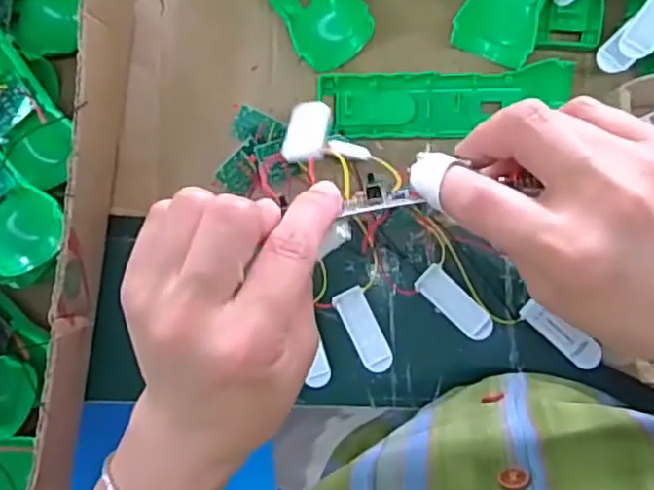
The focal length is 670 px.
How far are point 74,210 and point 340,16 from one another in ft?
0.687

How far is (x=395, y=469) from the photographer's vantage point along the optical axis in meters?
0.299

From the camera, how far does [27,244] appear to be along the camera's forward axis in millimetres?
418

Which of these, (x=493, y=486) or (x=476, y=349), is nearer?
(x=493, y=486)

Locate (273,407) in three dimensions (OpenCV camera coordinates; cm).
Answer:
(-1.9, 5.8, 24.0)

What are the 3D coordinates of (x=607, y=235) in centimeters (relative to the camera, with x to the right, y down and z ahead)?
(9.1, -0.3, 21.4)

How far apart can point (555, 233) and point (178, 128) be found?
1.045ft

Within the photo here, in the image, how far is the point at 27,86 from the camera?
1.387 feet

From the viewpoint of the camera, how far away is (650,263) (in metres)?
0.223

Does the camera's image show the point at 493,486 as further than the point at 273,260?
Yes

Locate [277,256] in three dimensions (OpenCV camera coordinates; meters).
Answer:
(-0.017, 0.004, 0.230)

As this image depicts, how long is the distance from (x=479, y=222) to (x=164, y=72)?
31.0cm

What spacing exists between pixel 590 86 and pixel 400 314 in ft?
0.647

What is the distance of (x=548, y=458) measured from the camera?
27.8 centimetres

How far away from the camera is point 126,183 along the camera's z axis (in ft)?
1.574

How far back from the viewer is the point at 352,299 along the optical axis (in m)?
0.452

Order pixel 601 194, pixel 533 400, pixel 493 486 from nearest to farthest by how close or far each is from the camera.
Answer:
pixel 601 194 → pixel 493 486 → pixel 533 400

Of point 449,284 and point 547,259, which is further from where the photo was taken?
point 449,284

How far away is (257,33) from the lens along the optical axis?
46.1 centimetres

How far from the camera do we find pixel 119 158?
47.3 cm

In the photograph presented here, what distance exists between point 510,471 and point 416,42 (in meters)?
0.289

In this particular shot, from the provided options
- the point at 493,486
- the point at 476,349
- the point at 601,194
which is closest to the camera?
the point at 601,194

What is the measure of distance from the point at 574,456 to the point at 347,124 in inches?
9.82
